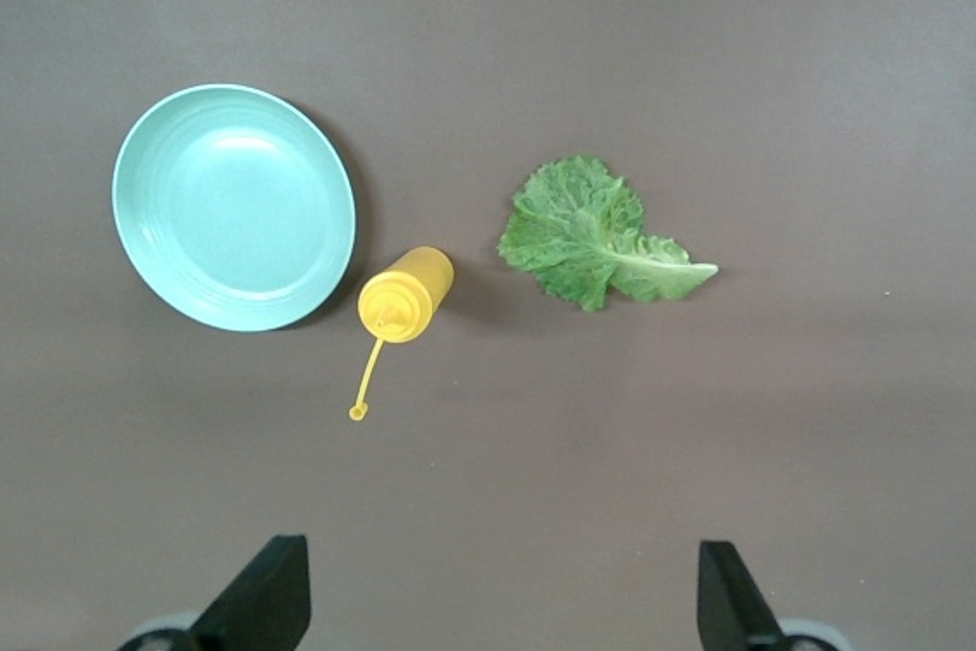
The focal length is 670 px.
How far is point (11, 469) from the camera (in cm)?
62.3
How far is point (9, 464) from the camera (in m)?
0.62
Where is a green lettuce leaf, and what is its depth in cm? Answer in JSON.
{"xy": [574, 233], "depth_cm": 54.2}
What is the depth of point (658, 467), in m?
0.61
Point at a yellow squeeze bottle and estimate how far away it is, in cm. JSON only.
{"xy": [401, 297], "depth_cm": 42.2}
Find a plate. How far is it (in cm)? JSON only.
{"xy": [233, 197], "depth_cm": 55.3}
